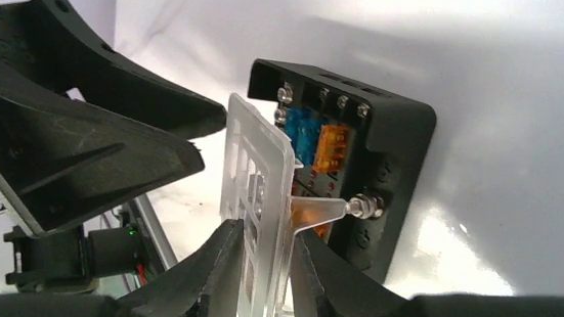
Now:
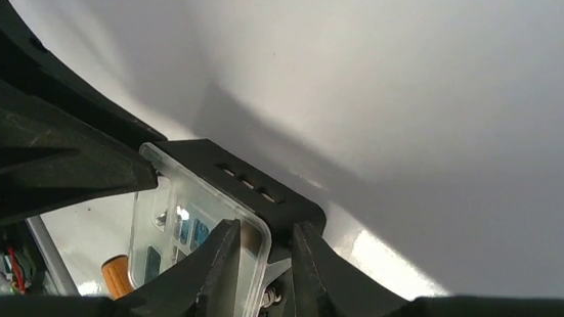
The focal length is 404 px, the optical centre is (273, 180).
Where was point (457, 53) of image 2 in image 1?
out of view
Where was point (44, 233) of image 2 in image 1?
[165, 243]
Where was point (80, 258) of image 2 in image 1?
hidden
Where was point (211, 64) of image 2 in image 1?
[297, 14]
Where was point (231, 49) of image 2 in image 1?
out of view
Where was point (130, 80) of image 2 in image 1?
[232, 65]
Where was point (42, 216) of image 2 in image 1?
[164, 227]
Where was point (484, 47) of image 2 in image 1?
out of view
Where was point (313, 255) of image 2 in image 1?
on the gripper
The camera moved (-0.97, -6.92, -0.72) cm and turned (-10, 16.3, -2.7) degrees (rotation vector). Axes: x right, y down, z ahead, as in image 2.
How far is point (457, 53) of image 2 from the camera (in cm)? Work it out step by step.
Match in image 1: out of view, so can't triangulate
Depth by eye ≈ 12.3 cm
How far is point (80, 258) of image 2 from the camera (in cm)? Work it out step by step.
Match in image 1: hidden, so can't triangulate
Depth by eye ≈ 36.0 cm
